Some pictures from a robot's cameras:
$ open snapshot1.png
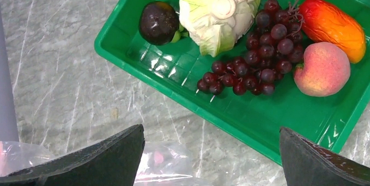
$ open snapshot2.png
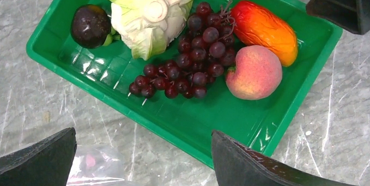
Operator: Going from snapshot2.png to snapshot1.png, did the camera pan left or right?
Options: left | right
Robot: left
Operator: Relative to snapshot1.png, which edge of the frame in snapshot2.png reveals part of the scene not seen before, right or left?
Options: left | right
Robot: right
